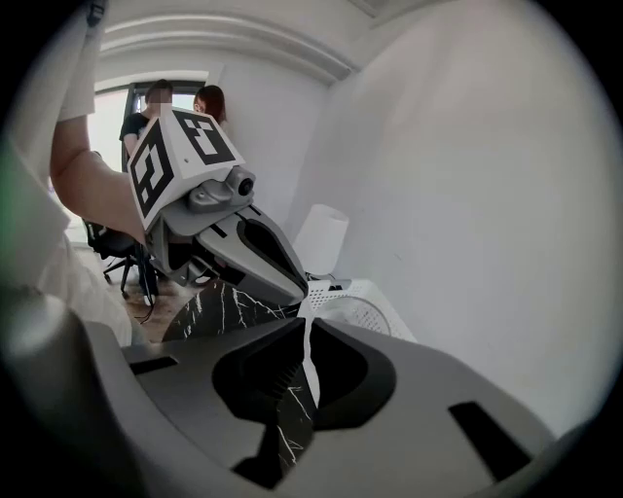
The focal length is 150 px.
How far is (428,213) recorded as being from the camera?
0.431 metres

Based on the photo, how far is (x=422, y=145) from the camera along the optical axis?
42.0 cm

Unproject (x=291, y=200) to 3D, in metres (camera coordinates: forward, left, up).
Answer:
(1.571, 0.230, 0.517)

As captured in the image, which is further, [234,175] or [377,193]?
[377,193]

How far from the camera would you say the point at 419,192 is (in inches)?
18.11

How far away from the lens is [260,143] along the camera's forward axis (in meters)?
1.119

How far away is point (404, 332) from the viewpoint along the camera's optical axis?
1.120ft

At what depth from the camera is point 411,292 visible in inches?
18.60

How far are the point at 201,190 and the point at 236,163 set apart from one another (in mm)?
50

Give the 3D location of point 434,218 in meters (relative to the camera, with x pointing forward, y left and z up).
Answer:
(0.414, -0.417, 0.100)

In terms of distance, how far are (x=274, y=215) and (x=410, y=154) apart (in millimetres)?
1392

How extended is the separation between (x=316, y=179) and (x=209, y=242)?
3.913ft

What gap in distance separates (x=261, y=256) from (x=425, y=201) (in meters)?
0.575

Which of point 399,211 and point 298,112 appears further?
point 298,112

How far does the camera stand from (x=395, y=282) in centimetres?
53.5

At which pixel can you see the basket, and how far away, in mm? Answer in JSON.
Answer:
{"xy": [375, 297], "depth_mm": 457}

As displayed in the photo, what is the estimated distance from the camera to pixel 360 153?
724 millimetres

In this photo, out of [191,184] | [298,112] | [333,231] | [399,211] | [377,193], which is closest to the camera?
[191,184]
